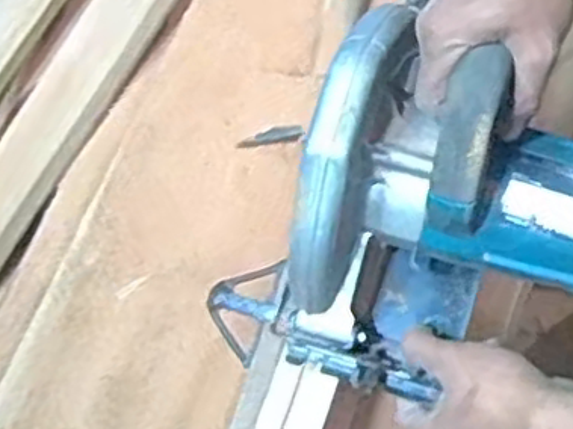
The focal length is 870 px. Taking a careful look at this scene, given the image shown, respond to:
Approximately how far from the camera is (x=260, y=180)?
30.49 inches

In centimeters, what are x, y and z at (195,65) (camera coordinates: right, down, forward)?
(-7.9, -13.7, 81.9)

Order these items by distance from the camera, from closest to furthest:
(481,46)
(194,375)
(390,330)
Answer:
(481,46) < (390,330) < (194,375)

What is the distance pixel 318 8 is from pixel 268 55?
2.46 inches

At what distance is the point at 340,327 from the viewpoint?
0.570 m

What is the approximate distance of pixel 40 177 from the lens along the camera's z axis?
86.8 centimetres

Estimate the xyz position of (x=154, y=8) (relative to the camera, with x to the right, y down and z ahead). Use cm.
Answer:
(-11.9, -19.4, 84.4)

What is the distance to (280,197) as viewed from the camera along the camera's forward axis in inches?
30.10

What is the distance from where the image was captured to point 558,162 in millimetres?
527

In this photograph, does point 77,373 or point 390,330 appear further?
point 77,373

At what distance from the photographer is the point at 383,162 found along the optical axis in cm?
53.6

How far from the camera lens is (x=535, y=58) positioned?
47.4cm

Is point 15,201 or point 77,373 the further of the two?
point 15,201

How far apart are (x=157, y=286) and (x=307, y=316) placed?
0.232m

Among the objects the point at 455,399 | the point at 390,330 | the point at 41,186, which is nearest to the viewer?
the point at 455,399

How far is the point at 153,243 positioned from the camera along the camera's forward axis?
0.791 metres

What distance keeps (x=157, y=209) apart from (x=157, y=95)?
10.5 cm

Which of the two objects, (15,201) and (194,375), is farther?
(15,201)

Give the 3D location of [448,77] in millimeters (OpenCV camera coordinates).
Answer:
(91, -77, 483)

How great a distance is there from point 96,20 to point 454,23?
0.518 m

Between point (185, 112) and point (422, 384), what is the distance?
1.139ft

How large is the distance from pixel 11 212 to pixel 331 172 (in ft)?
1.501

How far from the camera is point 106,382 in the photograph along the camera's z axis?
763 mm
